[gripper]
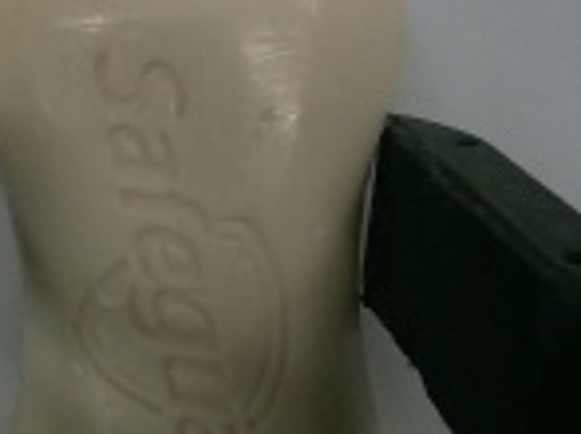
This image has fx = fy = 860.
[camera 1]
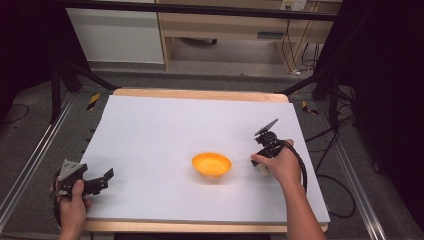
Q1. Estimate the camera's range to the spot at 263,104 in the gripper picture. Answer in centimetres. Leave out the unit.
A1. 7.7

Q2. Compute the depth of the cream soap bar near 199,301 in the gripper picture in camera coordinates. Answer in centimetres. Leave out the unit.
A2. 7.9

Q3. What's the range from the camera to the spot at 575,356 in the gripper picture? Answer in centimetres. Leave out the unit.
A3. 7.5

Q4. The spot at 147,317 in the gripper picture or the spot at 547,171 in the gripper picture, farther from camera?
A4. spot at 547,171 in the gripper picture

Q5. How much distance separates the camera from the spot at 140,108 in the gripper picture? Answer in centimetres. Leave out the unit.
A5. 7.5

